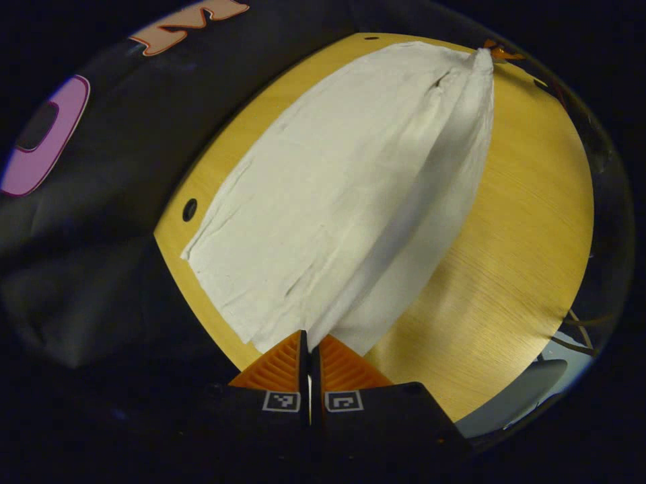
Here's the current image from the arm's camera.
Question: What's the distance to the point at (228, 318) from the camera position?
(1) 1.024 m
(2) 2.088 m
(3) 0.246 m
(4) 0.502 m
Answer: 3

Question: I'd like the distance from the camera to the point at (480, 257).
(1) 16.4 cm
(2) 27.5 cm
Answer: 1

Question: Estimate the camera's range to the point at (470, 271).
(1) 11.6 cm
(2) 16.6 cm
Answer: 2

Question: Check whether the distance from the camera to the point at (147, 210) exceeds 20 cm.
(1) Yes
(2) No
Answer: 1

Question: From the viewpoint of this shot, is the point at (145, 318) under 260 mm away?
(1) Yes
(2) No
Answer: 2

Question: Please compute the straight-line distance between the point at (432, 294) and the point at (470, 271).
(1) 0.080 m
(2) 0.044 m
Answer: 2

